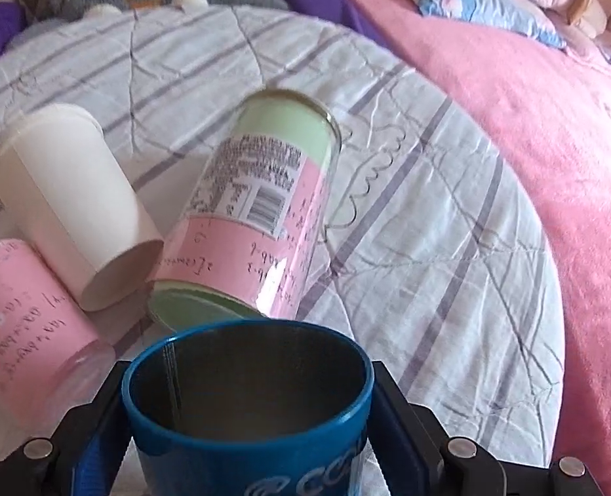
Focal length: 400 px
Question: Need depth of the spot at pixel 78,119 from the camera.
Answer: approximately 178 mm

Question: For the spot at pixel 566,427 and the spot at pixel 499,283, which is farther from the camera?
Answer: the spot at pixel 566,427

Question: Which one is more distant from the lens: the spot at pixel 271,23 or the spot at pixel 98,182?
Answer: the spot at pixel 271,23

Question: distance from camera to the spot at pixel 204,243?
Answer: approximately 153 mm

